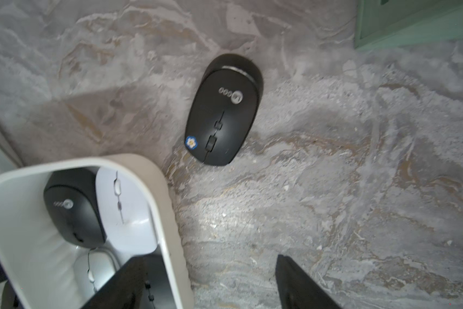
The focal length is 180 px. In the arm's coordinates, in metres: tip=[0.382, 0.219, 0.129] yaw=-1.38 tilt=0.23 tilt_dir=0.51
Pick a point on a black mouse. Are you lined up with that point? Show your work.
Black mouse: at (226, 101)
Spot straight below the gripper: (220, 183)
Gap right in the picture ≈ 0.005 m
Gap up in the picture ≈ 0.082 m
Picture right, in the arm's axes = (cos(yaw), sin(yaw)) = (cos(-1.38), sin(-1.38)) = (0.190, -0.982)
Picture up, in the arm's axes = (-sin(yaw), cos(yaw)) = (0.982, 0.190)
Move = gap right × picture right + gap up × picture up = 0.005 × (0.190, -0.982) + 0.082 × (0.982, 0.190) = (0.081, 0.011) m
New position = tip + move = (0.382, 0.219) + (0.081, 0.011) = (0.463, 0.230) m
Distance to move = √(0.081² + 0.011²) = 0.082 m
Lined up (within 0.02 m)? 0.082 ≥ 0.02, so no
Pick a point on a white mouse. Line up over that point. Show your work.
White mouse: at (124, 212)
Spot straight below the gripper: (220, 183)
Gap right in the picture ≈ -0.098 m
Gap up in the picture ≈ -0.023 m
Picture right, in the arm's axes = (cos(yaw), sin(yaw)) = (cos(-1.38), sin(-1.38)) = (0.190, -0.982)
Picture up, in the arm's axes = (-sin(yaw), cos(yaw)) = (0.982, 0.190)
Move = gap right × picture right + gap up × picture up = -0.098 × (0.190, -0.982) + (-0.023) × (0.982, 0.190) = (-0.041, 0.092) m
New position = tip + move = (0.382, 0.219) + (-0.041, 0.092) = (0.341, 0.311) m
Distance to move = √((-0.041)² + 0.092²) = 0.101 m
Lined up already (within 0.02 m)? 0.101 ≥ 0.02, so no
